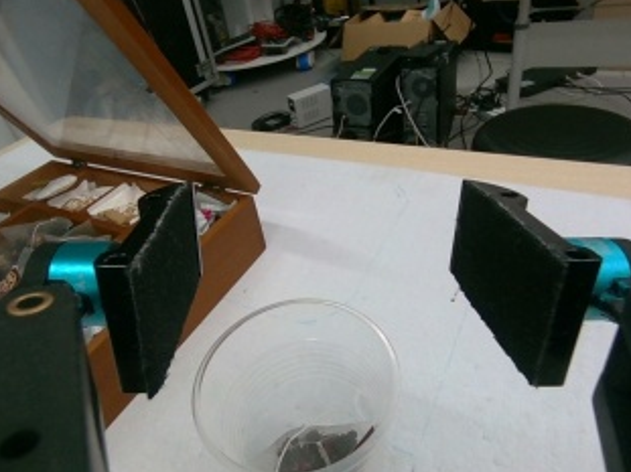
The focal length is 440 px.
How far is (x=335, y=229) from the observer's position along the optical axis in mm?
362

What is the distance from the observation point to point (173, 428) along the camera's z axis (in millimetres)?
240

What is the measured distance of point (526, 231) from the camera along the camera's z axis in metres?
0.084

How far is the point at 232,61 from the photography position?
8.828 feet

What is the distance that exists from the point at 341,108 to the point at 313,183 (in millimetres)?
1288

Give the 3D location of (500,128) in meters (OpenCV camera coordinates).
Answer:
(0.380, -0.222, 0.930)

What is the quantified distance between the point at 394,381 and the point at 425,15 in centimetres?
253.5

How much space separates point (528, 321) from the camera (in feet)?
0.276

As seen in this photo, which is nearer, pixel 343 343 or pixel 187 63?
pixel 343 343

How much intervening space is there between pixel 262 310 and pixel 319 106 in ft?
6.577

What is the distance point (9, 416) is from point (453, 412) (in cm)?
21.8

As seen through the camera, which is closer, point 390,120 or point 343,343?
point 343,343

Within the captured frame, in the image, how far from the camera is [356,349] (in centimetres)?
16.7

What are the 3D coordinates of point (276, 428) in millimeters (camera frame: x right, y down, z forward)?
(-15, 75, 171)

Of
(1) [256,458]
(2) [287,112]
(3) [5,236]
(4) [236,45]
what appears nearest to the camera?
(1) [256,458]

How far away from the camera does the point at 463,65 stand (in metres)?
2.375

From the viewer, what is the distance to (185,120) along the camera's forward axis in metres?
0.267

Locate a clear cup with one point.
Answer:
(297,383)
